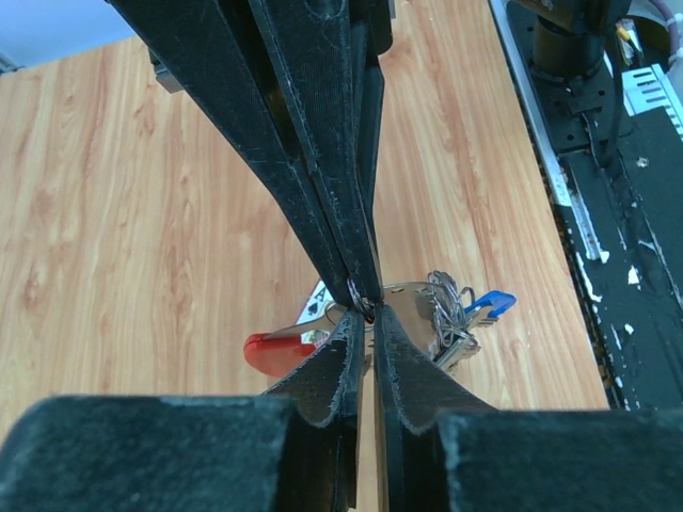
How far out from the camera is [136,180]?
1.818 ft

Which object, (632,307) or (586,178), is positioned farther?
(586,178)

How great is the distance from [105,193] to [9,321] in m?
0.173

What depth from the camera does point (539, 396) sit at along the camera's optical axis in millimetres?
345

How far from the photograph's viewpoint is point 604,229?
377 mm

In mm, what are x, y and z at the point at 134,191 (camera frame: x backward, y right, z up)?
(-547, -236, 74)

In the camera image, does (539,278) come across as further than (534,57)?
No

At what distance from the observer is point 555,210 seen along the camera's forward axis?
40.1cm

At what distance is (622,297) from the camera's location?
0.354 metres

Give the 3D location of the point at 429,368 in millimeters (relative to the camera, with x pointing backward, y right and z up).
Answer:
(-93, 18, -23)

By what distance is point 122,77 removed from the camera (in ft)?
2.081

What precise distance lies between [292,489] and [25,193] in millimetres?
694

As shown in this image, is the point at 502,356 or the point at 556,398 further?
the point at 502,356

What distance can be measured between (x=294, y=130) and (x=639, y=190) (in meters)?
0.382

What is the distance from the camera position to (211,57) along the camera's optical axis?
0.096 metres

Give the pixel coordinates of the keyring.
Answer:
(278, 353)

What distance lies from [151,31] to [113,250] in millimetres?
481

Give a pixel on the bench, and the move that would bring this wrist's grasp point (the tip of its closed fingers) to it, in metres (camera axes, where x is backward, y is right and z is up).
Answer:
(127, 245), offset (-0.371, -0.242, 0.030)

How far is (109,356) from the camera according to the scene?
0.472 meters
